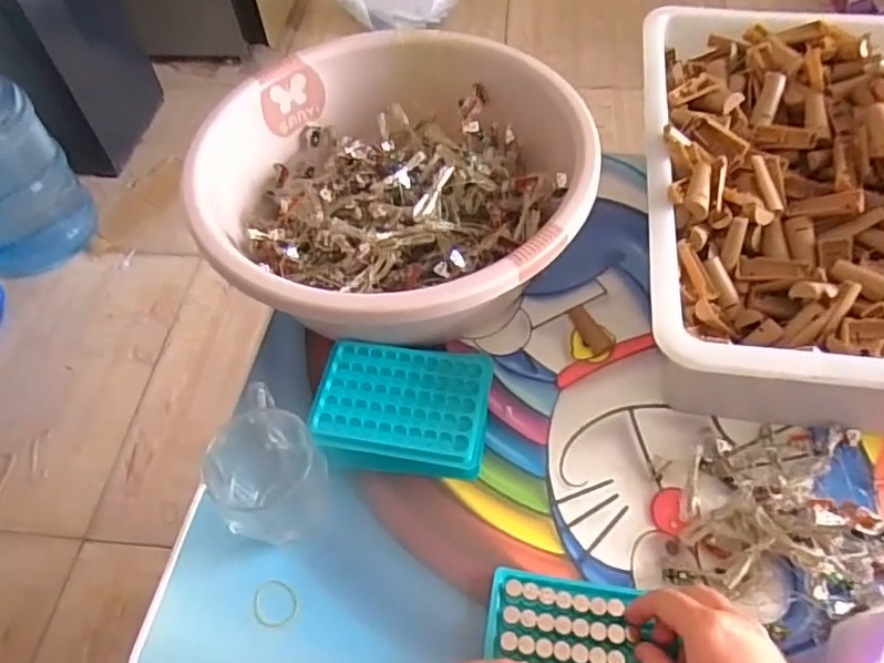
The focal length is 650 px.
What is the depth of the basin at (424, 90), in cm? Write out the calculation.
Edges: (181, 185), (598, 185)
Real size ≈ 37.4 cm
Apparent size = 598 - 181 = 417 px
Distance = focal length × real size / apparent size = 650 × 37.4 / 417 = 58.3 cm
